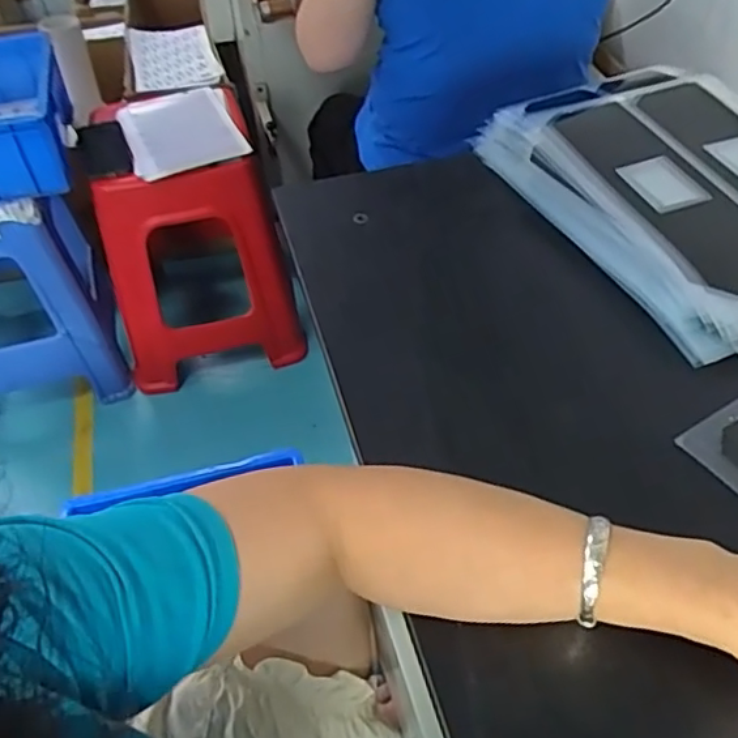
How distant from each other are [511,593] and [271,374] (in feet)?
3.932

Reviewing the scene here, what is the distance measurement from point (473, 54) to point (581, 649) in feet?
2.456

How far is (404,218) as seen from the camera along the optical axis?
650 mm

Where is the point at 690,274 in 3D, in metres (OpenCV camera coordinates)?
(0.244, -0.071, 0.560)

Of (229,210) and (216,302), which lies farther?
(216,302)

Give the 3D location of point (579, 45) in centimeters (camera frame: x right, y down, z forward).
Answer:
(26.3, -40.5, 92.5)

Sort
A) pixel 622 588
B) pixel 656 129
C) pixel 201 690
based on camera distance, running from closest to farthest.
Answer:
pixel 622 588, pixel 201 690, pixel 656 129

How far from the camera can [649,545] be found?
0.405m

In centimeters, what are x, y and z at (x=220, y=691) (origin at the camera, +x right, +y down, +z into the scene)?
(-9.9, 21.5, 49.2)

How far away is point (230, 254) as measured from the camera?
1619 mm

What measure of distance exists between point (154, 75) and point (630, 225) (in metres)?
1.322

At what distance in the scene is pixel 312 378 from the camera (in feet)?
5.128

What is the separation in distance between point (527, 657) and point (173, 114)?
3.742 ft

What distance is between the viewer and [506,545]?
0.399 meters

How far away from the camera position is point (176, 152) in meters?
1.240

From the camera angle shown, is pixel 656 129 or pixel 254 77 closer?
pixel 656 129

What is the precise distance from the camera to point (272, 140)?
1.367m

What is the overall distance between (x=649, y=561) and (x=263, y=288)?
44.04 inches

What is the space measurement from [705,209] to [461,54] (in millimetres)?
447

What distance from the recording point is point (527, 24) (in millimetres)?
910

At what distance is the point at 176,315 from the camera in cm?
172.5

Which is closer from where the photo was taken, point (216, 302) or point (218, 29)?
point (218, 29)

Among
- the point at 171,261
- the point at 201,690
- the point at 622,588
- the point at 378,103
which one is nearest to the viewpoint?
the point at 622,588
